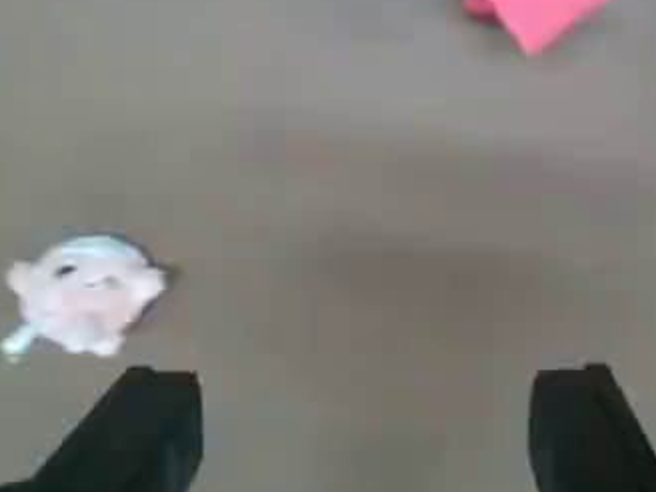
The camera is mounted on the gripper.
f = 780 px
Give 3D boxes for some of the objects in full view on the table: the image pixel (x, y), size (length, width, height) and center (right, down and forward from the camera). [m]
white cartoon face figurine: [85, 293], [0.089, 0.068, 0.087], [-0.167, 0.019, 0.589] m

